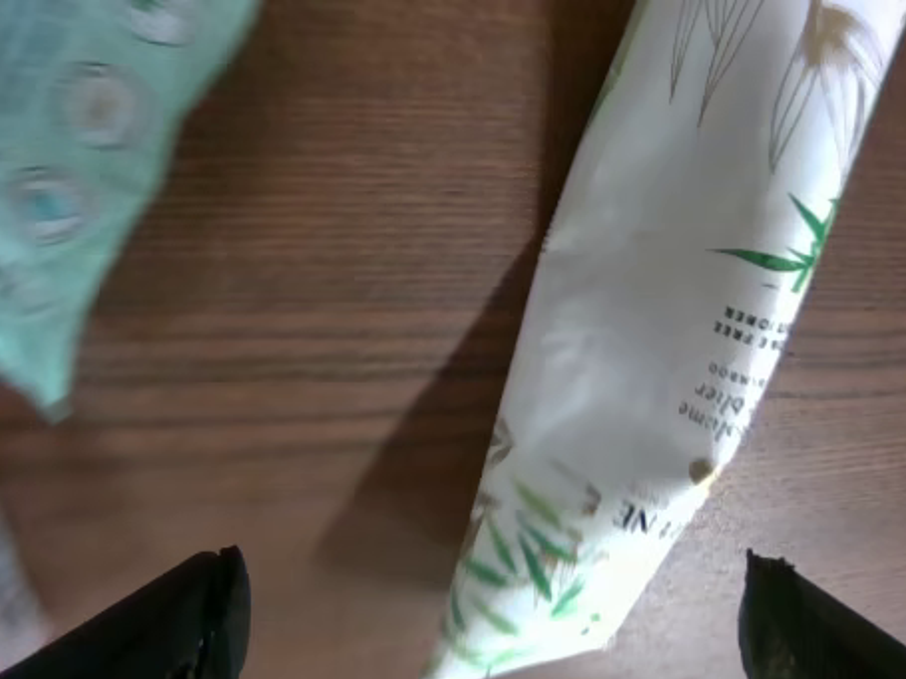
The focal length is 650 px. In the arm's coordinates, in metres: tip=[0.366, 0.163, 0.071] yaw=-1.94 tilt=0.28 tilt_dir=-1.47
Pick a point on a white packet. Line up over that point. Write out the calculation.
White packet: pixel (727, 126)
Where the gripper would land: (400, 403)
Offset right in the picture ≈ 0.061 m
Offset up in the picture ≈ 0.067 m
Picture right, in the arm's axes = (cos(yaw), sin(yaw)) = (cos(-1.94), sin(-1.94)) = (-0.361, -0.933)
Picture up, in the arm's axes = (-sin(yaw), cos(yaw)) = (0.933, -0.361)
Move = offset right * picture right + offset up * picture up = 0.061 * (-0.361, -0.933) + 0.067 * (0.933, -0.361) = (0.040, -0.081) m
Goal = tip + move = (0.366, 0.163) + (0.040, -0.081) = (0.406, 0.082) m
Distance to move = sqrt(0.040^2 + (-0.081)^2) = 0.090 m
Lined up before the move (within 0.02 m)? 0.090 >= 0.02, so no
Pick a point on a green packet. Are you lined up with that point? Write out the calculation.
Green packet: pixel (18, 98)
Where the gripper would land: (400, 403)
Offset right in the picture ≈ -0.063 m
Offset up in the picture ≈ 0.071 m
Picture right, in the arm's axes = (cos(yaw), sin(yaw)) = (cos(-1.94), sin(-1.94)) = (-0.361, -0.933)
Picture up, in the arm's axes = (-sin(yaw), cos(yaw)) = (0.933, -0.361)
Move = offset right * picture right + offset up * picture up = -0.063 * (-0.361, -0.933) + 0.071 * (0.933, -0.361) = (0.089, 0.033) m
Goal = tip + move = (0.366, 0.163) + (0.089, 0.033) = (0.455, 0.196) m
Distance to move = sqrt(0.089^2 + 0.033^2) = 0.095 m
Lined up (within 0.02 m)? 0.095 >= 0.02, so no
